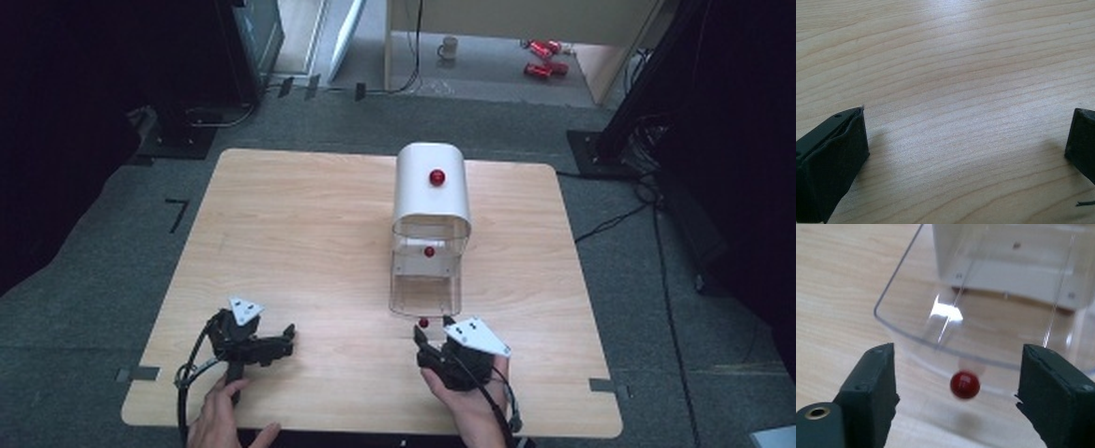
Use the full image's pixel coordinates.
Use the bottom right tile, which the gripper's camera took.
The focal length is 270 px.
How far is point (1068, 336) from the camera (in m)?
0.209
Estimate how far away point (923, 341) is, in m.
0.217
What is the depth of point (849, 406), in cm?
7.1
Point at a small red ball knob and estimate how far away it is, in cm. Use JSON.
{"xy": [965, 385], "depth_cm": 14.4}
